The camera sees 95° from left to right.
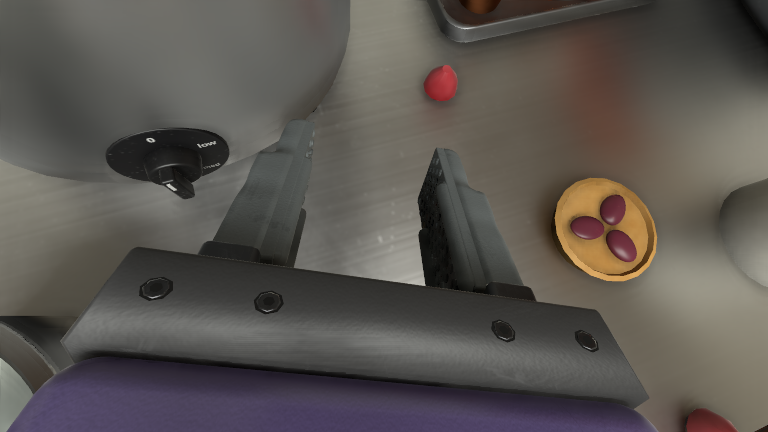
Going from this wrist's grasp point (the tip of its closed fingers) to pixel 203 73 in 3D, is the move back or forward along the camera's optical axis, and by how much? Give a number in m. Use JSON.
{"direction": "forward", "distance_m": 0.032}

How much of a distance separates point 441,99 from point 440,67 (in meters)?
0.027

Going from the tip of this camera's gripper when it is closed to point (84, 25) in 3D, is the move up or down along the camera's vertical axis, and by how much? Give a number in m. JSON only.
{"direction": "up", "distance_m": 0.052}

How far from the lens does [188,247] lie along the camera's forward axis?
0.274 m

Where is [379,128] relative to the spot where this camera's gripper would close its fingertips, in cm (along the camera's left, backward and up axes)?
(-0.2, -16.6, 5.6)

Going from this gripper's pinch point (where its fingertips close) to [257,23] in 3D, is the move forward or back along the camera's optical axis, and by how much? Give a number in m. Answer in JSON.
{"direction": "forward", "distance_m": 0.029}

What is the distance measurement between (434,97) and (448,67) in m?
0.028

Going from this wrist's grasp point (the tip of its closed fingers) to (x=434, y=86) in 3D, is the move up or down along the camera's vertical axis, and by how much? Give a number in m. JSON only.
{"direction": "up", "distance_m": 0.092}

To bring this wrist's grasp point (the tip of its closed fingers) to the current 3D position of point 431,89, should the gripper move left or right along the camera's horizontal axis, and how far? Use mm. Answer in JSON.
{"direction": "right", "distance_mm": 49}

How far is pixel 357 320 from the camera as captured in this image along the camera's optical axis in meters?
0.061

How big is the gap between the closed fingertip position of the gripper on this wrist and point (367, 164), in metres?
0.157

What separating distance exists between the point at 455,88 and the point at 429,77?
0.085 feet

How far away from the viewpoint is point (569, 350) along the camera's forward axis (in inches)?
2.63

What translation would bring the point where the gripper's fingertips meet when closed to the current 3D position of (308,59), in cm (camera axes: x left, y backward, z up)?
(4.5, -8.5, 8.3)

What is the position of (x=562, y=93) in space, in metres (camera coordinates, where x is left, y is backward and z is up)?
(-0.175, -0.347, 0.120)

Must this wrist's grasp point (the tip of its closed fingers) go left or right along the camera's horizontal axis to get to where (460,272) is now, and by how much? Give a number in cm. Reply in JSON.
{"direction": "right", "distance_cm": 2.6}

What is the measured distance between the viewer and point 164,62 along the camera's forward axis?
0.550 feet

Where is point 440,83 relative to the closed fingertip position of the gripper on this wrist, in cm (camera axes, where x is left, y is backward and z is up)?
(-5.5, -15.8, 9.4)

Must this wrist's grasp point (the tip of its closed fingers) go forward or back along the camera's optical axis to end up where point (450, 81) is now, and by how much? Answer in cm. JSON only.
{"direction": "forward", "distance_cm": 15.8}

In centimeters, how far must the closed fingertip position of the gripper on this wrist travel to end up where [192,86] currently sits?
11.3
